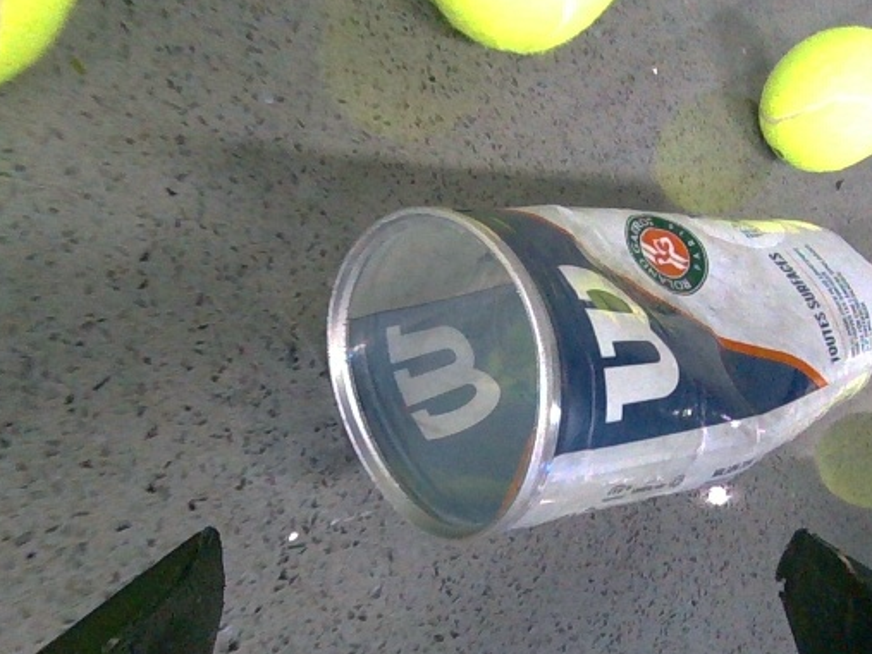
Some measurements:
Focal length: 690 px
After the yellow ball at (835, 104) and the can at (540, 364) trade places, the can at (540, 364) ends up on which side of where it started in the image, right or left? right
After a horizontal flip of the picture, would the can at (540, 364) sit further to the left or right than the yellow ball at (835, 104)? right
